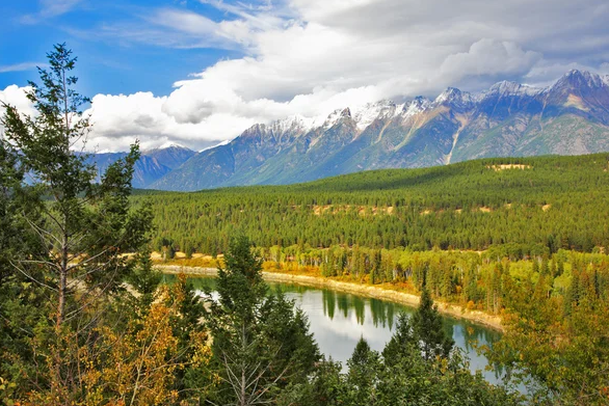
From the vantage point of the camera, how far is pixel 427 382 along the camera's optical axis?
1176 cm

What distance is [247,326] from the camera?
721 inches

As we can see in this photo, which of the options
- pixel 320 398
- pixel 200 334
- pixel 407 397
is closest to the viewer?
pixel 200 334

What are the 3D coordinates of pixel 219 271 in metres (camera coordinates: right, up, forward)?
(-4.34, -3.52, 22.88)

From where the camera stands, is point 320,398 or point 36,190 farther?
point 320,398

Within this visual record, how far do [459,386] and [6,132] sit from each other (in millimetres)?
15120

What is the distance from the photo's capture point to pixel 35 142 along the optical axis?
1289cm

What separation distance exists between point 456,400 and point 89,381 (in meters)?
9.01

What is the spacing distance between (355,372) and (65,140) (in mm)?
11182

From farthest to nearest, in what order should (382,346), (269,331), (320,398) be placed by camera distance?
1. (382,346)
2. (320,398)
3. (269,331)

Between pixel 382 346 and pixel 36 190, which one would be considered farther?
pixel 382 346

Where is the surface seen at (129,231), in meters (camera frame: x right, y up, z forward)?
(-5.55, -0.89, 14.15)

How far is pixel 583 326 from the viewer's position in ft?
66.4

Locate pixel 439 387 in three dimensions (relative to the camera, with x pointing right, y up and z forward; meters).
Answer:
(3.73, -5.13, 12.34)

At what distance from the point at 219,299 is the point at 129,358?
40.5ft

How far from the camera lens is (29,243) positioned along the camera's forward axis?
13.5m

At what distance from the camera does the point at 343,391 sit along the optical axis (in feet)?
42.4

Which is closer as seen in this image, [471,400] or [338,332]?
[471,400]

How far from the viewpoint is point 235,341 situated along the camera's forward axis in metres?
18.4

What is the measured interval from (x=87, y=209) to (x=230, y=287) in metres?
9.20

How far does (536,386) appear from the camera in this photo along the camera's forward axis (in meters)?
19.9

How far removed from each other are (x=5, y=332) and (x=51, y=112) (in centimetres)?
707

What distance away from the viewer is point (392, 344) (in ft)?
114
